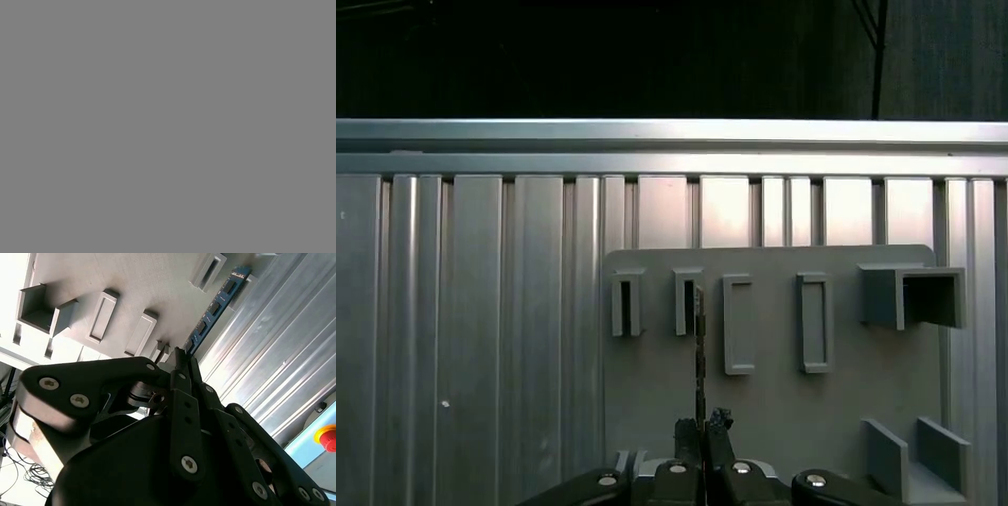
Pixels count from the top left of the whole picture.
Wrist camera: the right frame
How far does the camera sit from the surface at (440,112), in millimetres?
Around 1102 mm

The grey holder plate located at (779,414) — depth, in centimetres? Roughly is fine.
Around 26 cm

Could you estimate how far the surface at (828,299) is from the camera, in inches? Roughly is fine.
Around 10 in

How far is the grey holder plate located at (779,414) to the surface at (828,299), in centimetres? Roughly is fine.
Around 8 cm

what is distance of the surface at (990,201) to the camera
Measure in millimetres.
Around 270 mm

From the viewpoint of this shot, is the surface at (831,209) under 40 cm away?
Yep

